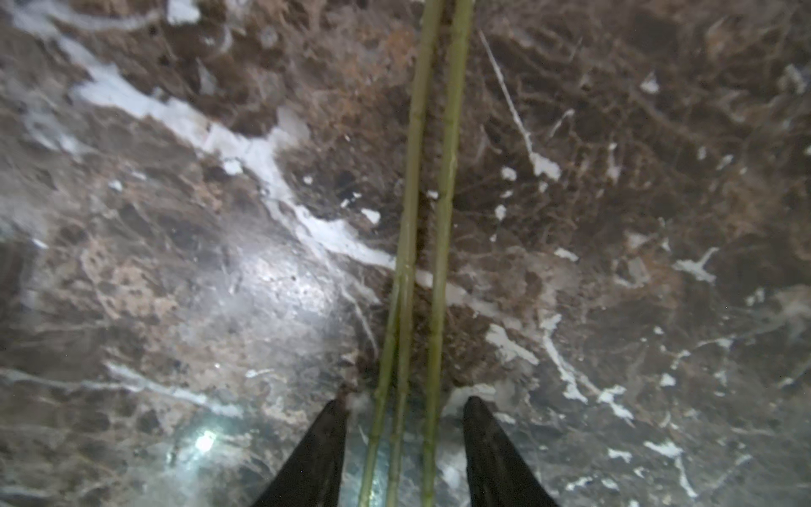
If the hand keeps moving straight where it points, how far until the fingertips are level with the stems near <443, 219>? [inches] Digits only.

0.7

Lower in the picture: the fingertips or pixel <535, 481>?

pixel <535, 481>

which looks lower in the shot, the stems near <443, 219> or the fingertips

the fingertips

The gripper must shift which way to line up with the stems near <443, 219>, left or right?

right

